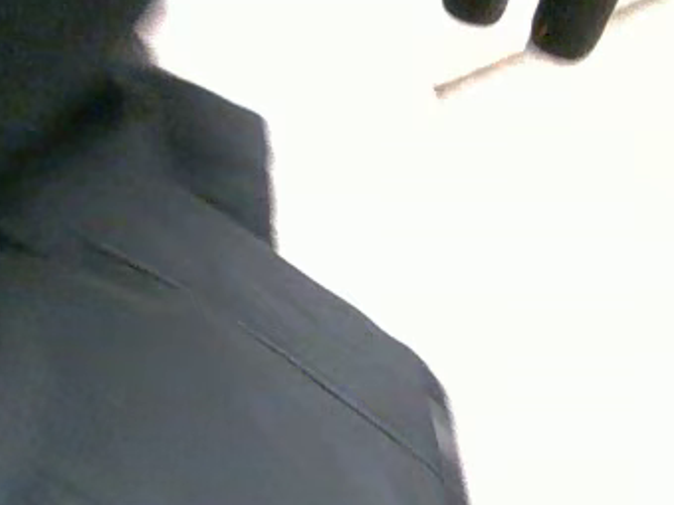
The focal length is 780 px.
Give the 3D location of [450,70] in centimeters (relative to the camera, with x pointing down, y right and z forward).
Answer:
(-20.8, 12.8, 90.1)

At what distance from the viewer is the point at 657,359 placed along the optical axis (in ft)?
2.197

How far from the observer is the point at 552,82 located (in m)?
0.856

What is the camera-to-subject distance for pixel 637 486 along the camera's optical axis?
0.632 m

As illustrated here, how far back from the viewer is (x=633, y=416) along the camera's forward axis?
2.155 feet

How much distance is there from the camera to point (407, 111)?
76.2 centimetres

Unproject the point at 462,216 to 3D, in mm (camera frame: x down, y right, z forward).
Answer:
(-37, 127, 819)

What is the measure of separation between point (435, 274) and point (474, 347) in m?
0.079

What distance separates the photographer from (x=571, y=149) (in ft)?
2.637

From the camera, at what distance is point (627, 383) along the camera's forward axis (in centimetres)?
67.2

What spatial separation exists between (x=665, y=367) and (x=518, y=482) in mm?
150

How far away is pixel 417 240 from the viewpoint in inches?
25.60

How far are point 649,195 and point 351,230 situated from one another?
1.110 feet

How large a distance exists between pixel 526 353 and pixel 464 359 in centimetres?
9.4

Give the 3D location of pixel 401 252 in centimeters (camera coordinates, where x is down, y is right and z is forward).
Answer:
(-0.1, 4.8, 60.6)

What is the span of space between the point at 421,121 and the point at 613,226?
0.671 ft

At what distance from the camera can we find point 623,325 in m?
0.696
